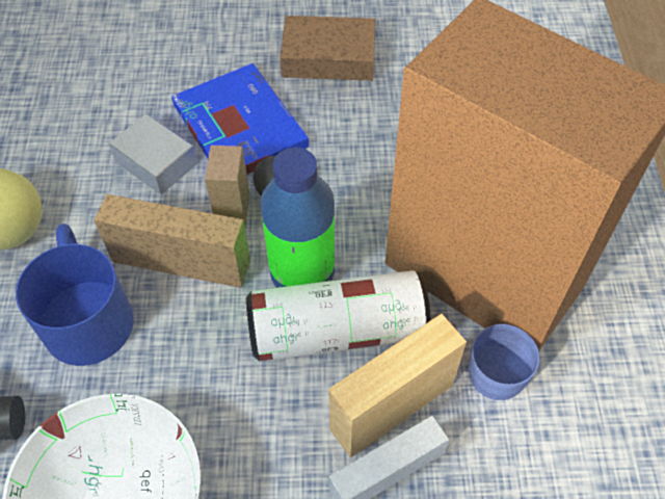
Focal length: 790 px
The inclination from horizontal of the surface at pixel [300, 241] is 90°.
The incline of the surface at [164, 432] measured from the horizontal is 64°.
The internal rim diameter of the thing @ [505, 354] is 4.7 cm.
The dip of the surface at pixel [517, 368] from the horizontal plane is 0°.
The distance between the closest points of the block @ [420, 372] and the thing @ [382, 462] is 1.1 cm.
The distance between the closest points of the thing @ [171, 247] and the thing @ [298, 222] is 1.7 cm.
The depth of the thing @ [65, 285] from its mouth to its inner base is 5.5 cm.
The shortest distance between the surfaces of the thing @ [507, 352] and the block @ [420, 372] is 1.2 cm.
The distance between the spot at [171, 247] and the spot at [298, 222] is 11.8 cm.
